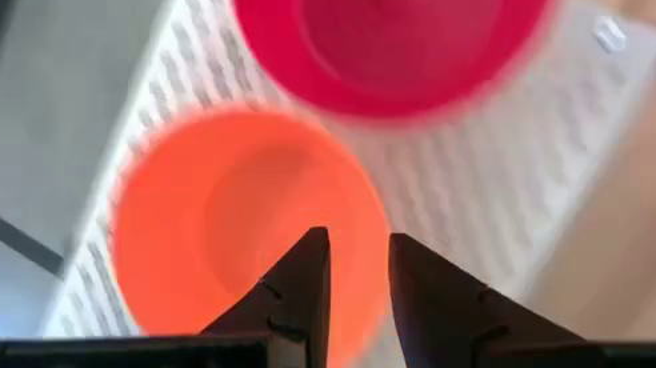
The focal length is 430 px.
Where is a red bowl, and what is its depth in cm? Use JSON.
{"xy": [390, 16], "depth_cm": 19.8}
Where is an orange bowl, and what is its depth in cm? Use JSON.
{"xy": [247, 178], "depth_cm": 20.5}
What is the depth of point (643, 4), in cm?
29.8
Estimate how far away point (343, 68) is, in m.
0.200
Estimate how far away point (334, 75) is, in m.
0.197
